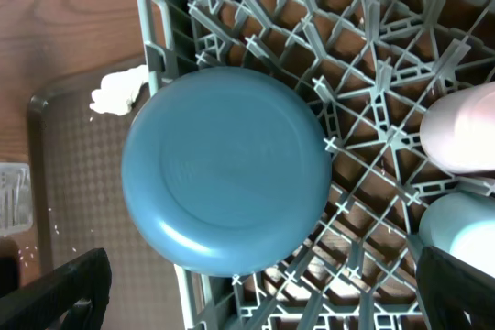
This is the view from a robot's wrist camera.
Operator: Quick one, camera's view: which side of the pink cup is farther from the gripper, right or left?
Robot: Right
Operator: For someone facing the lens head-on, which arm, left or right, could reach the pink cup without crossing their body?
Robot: Left
